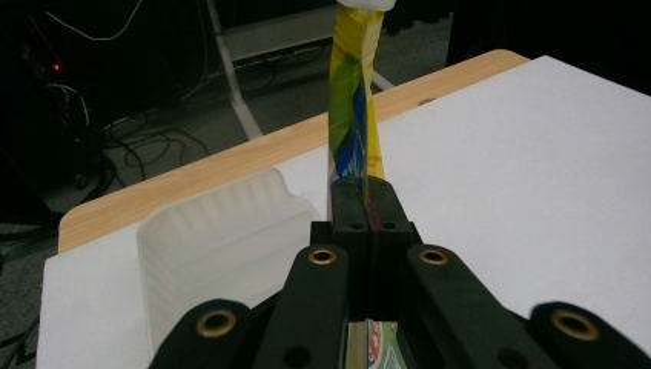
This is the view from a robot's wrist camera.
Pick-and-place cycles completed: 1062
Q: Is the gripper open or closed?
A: Closed on a package
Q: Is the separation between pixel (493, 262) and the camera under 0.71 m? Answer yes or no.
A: Yes.
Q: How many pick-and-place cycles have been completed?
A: 1062 cycles
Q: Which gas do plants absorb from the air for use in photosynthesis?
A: Plants absorb carbon dioxide from the air for photosynthesis.
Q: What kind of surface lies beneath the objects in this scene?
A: The surface is a wooden table covered with a white sheet.
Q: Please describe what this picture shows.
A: A black robotic gripper holds a yellow, green and blue package above a table, with a translucent white plastic tray to the left.
